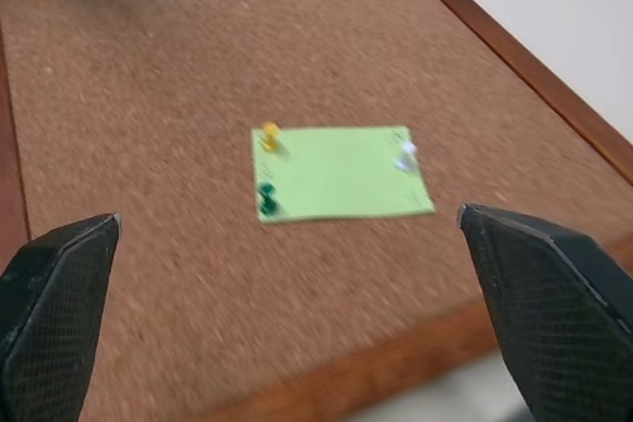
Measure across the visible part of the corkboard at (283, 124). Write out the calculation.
Actual size ≈ 26.9 cm
Opposite edges: (21, 189), (537, 63)
Size in the image = √((537 - 21)² + (189 - 63)²) = 531 px
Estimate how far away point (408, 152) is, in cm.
23.0
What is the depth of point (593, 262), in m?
0.070
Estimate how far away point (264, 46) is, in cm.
27.2
